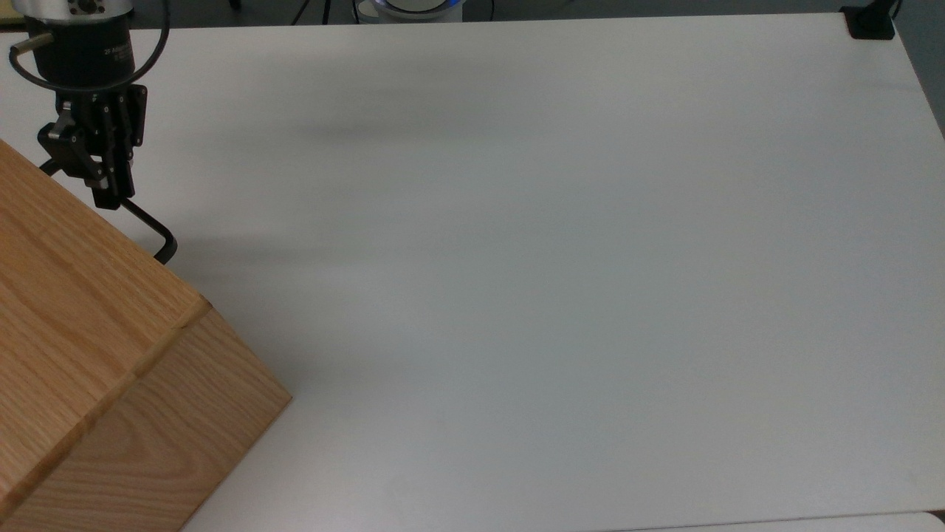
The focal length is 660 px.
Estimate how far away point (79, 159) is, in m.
0.557
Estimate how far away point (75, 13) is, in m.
0.505
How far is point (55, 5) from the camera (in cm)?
49.7
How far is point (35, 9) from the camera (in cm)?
49.8
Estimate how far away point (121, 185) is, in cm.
64.5
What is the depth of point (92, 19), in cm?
51.3
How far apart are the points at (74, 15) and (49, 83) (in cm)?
7.0
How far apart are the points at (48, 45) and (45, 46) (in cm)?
0.2
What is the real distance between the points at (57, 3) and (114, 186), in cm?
17.4
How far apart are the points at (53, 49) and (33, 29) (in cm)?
2.0
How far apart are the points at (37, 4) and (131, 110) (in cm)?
14.7
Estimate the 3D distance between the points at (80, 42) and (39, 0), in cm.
3.8
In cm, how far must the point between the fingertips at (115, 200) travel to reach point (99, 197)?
2.8
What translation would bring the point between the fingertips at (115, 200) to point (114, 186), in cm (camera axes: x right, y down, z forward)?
1.3, -1.1, -2.7
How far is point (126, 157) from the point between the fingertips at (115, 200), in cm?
4.6
